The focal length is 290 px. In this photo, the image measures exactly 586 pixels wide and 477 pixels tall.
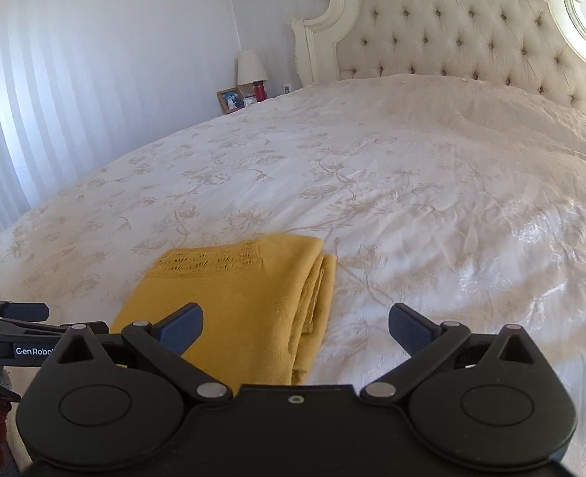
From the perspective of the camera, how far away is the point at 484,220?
1.079 feet

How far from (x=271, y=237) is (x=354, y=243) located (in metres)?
0.099

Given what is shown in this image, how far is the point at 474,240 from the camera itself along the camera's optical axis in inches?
11.86

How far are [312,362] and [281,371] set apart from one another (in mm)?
38

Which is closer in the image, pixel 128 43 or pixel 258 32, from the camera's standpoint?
pixel 128 43

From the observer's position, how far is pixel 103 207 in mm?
566

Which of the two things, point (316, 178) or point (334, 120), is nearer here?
point (316, 178)

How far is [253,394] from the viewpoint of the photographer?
0.181ft

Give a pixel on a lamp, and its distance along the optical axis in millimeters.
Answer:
[251, 69], 1534 millimeters

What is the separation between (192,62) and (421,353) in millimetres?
1908

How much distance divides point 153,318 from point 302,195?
301 millimetres

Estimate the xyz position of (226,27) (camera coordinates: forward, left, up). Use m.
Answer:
(1.515, 0.461, 1.438)

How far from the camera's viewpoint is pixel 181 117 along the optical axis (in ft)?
5.060

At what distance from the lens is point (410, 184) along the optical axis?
1.460 ft

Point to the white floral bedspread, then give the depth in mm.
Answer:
[410,188], 437 mm

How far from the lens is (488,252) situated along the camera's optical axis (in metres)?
0.276

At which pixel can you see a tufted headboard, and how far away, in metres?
(467,38), 0.804 metres

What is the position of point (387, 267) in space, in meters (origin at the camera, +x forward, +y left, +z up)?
(0.293, -0.101, -0.031)

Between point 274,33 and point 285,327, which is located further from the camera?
point 274,33

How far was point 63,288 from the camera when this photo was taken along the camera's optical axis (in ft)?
1.085
